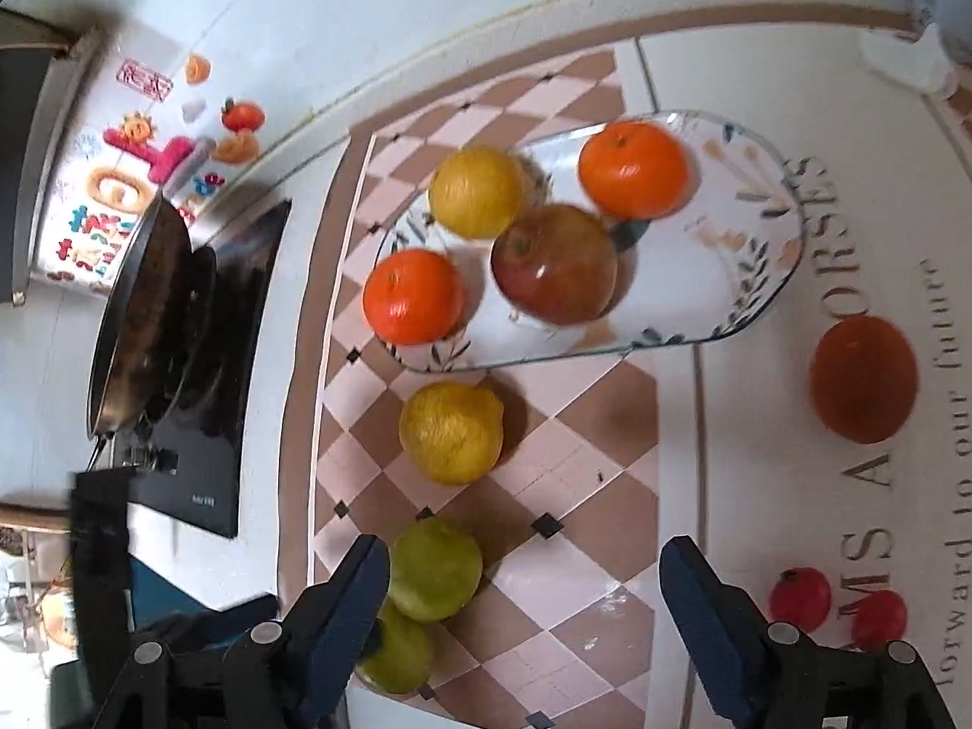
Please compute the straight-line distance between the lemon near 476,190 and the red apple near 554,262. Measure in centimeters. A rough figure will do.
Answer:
8
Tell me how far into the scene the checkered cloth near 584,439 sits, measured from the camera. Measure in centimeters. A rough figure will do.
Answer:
24
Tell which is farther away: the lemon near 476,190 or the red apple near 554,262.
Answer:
lemon
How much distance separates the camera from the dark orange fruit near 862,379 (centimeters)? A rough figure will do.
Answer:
14
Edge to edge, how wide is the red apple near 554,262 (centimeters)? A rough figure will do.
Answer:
6
